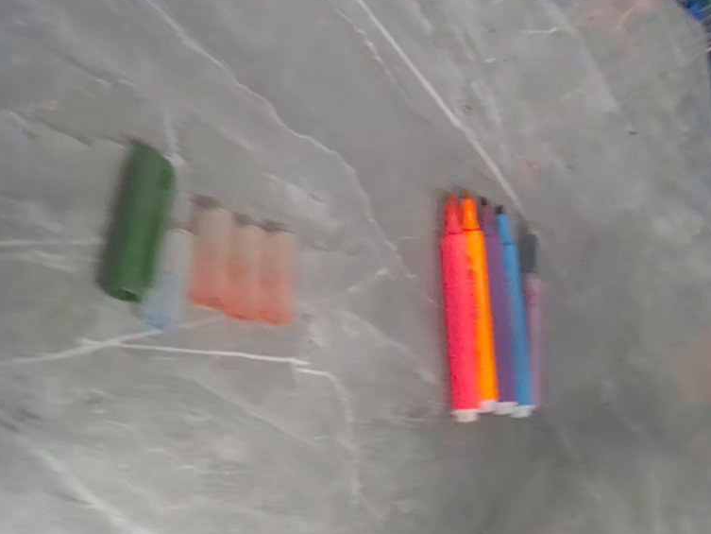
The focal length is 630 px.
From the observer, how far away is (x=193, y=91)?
0.960 ft

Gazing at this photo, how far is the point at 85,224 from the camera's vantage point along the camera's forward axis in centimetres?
24.6

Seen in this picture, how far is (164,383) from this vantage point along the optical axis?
0.814 ft

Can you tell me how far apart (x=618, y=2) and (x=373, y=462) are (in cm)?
50.3

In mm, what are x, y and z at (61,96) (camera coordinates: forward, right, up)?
(255, -111, 58)

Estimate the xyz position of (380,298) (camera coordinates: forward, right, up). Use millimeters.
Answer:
(334, 13, -17)

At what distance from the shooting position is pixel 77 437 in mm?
223

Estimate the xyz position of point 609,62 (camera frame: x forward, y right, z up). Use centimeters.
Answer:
(57.6, 22.0, 16.0)

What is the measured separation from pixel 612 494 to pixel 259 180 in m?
0.322

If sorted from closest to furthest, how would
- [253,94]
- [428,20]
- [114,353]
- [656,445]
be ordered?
[114,353], [253,94], [428,20], [656,445]

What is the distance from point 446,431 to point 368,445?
57 millimetres

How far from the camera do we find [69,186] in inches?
9.71

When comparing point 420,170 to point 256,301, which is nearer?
point 256,301

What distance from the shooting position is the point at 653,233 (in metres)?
0.562

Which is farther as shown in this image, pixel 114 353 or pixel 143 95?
pixel 143 95

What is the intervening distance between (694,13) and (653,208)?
31.8 centimetres

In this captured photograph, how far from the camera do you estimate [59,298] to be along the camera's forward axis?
0.763 feet

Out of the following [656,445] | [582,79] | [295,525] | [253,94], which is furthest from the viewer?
[582,79]

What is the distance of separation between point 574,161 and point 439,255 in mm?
189

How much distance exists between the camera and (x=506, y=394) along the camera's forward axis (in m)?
0.357

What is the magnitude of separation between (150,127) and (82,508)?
14.5 cm

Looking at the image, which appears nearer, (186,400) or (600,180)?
(186,400)

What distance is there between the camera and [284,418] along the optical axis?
0.910 feet
